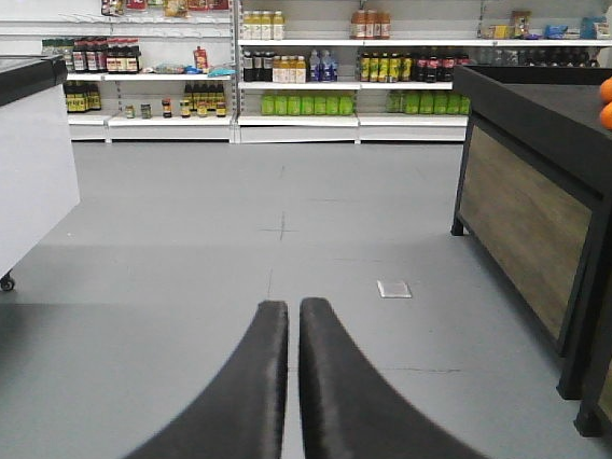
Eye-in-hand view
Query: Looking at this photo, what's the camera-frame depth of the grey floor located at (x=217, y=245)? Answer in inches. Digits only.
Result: 92.7
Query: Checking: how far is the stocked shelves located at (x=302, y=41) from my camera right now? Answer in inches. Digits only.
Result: 147.4
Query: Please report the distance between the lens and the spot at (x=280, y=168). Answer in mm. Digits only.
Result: 3390
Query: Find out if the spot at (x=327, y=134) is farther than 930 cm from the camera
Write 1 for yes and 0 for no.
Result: 0
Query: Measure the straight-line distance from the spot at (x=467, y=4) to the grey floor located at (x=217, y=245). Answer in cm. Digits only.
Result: 283.8
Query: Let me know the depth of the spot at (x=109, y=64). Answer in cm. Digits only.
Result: 379.4
